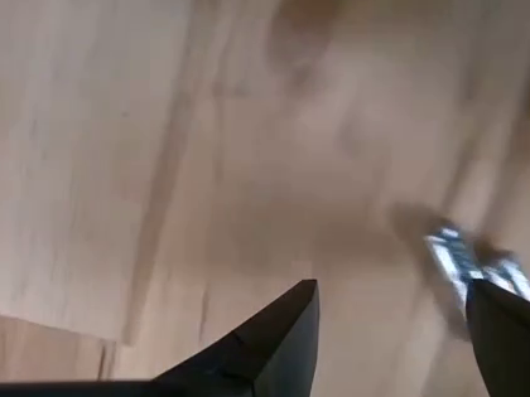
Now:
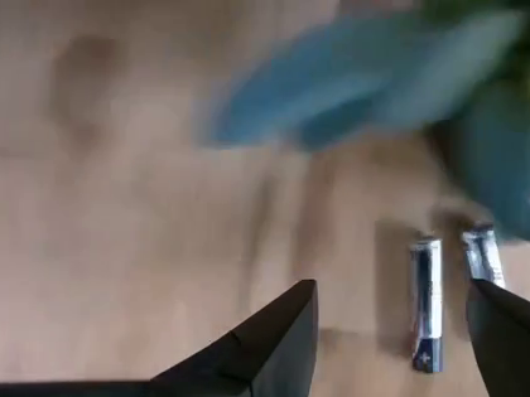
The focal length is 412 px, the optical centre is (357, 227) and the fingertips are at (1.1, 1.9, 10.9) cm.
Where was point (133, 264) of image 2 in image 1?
[338, 225]
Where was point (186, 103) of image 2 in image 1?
[398, 63]
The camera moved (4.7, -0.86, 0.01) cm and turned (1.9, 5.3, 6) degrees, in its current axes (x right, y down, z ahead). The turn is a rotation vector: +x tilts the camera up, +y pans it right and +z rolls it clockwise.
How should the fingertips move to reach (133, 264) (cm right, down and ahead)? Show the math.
In image 1: (338, 225)
Lens distortion: small
With the camera's turn undone = (338, 225) rotated by (-1.9, -5.3, -6) degrees = (300, 243)
Parallax in x = 300 - 133 = 167 px
Pixels from centre = 300 - 357 = -57 px
Depth = (focal length × move right - pixels from centre × move ahead) / parallax = (412 × 4.7 - (-57) × 0.01) / 167 = (1936.4 - (-0.57)) / 167 = 1936.97 / 167 = 11.6 cm
Right of the camera = (x - centre x) × depth / focal length = (133 - 357) × 11.6 / 412 = -6.3 cm
Down from the camera = (y - centre y) × depth / focal length = (264 - 227) × 11.6 / 412 = 1.0 cm
From the fingertips = (right, down, depth) - fingertips = (-6.3, 1.0, 11.6) - (1.1, 1.9, 10.9) = (-7.4, -0.9, 0.7) cm
Between the fingers? no
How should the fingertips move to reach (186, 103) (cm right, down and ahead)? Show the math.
In image 1: (398, 63)
Lens distortion: small
With the camera's turn undone = (398, 63) rotated by (-1.9, -5.3, -6) degrees = (343, 78)
Parallax in x = 343 - 186 = 157 px
Pixels from centre = 343 - 357 = -14 px
Depth = (focal length × move right - pixels from centre × move ahead) / parallax = (412 × 4.7 - (-14) × 0.01) / 157 = (1936.4 - (-0.14)) / 157 = 1936.54 / 157 = 12.3 cm
Right of the camera = (x - centre x) × depth / focal length = (186 - 357) × 12.3 / 412 = -5.1 cm
Down from the camera = (y - centre y) × depth / focal length = (103 - 227) × 12.3 / 412 = -3.7 cm
From the fingertips = (right, down, depth) - fingertips = (-5.1, -3.7, 12.3) - (1.1, 1.9, 10.9) = (-6.2, -5.6, 1.4) cm
Between the fingers? no
